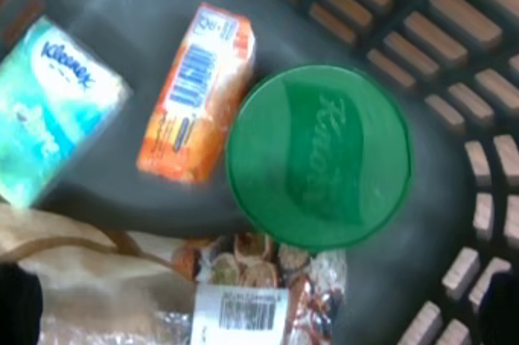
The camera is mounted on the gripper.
- Which edge should a side-to-side scan start from, right or left, if the white-and-teal pack is meant to come ahead of the barcode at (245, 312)?
- left
- Between the claim that the green lid is further left than the orange packet at (209, 78) and the claim that the orange packet at (209, 78) is further left than the green lid, which is mistaken, the first claim or the second claim?
- the first claim
- If you stood in front of the camera looking at it, would the white-and-teal pack be on your left?
- no
- If a cloth were dragged sideways across the view toward the left, which would be the final one it met, the green lid or the orange packet at (209, 78)?
- the orange packet
- With y measured upward from the image's bottom edge, which of the green lid or the orange packet at (209, 78) comes first when sorting by y ascending?
- the green lid
